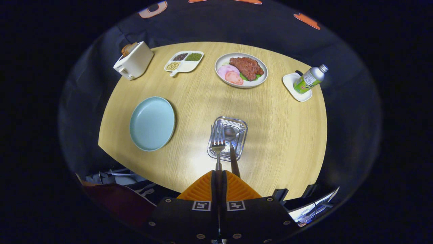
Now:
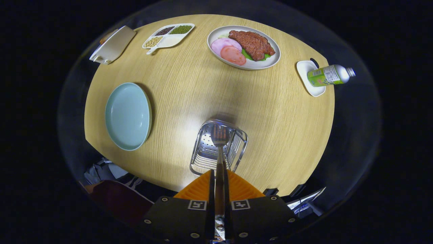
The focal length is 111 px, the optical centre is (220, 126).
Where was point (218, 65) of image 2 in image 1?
[224, 86]
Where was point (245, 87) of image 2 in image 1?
[244, 101]
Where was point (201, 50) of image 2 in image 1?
[211, 75]
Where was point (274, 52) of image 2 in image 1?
[263, 72]
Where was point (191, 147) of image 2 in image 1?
[205, 150]
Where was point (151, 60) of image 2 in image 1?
[173, 81]
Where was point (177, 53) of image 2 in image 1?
[193, 77]
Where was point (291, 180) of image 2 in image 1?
[299, 180]
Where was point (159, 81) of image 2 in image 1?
[181, 98]
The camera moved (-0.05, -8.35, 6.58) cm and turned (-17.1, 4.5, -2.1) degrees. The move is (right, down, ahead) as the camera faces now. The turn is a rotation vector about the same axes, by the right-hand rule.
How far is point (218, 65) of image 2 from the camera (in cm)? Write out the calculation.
In image 1: (224, 86)
Lens distortion: too large to triangulate
Depth by eye ≈ 23.3 cm
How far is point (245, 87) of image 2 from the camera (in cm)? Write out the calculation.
In image 1: (244, 101)
Lens distortion: too large to triangulate
Depth by eye ≈ 24.5 cm
